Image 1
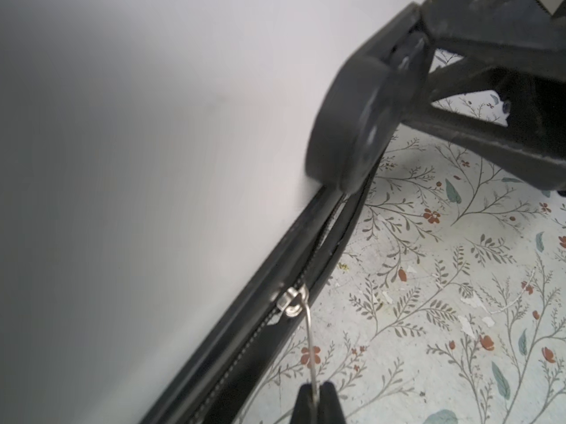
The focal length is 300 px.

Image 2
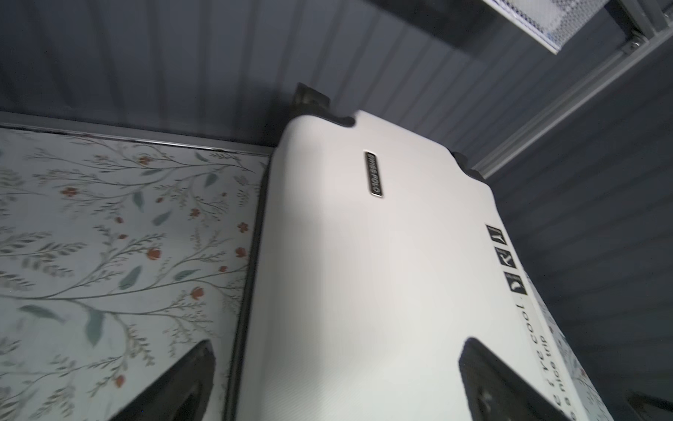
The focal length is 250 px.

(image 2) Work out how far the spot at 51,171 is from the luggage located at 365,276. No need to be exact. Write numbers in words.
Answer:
Forty-two centimetres
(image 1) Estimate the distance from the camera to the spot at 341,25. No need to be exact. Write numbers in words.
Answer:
Seven centimetres
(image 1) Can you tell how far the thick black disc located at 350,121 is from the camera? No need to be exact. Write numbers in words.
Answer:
Six centimetres
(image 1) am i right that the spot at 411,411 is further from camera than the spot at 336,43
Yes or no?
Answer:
Yes
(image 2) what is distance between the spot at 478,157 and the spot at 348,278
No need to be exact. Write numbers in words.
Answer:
Seventy-eight centimetres
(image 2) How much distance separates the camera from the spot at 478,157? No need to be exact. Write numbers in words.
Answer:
Eighty centimetres
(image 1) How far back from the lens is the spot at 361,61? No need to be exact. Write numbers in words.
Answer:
Six centimetres
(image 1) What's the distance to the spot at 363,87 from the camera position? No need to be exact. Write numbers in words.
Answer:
Six centimetres
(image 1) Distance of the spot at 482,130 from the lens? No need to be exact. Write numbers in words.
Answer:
Eleven centimetres
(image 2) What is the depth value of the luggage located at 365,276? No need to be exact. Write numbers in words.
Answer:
Nineteen centimetres
